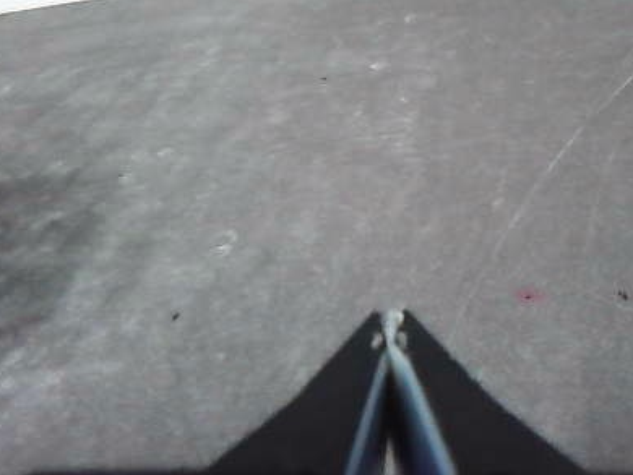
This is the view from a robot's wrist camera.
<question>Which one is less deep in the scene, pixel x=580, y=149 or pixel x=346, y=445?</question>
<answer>pixel x=346, y=445</answer>
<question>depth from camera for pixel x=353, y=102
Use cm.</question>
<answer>46.9 centimeters</answer>
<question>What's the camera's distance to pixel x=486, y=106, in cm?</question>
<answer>42.5 centimeters</answer>
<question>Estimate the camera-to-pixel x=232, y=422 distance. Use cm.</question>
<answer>28.4 centimeters</answer>
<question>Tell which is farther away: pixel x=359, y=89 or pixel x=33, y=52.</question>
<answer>pixel x=33, y=52</answer>
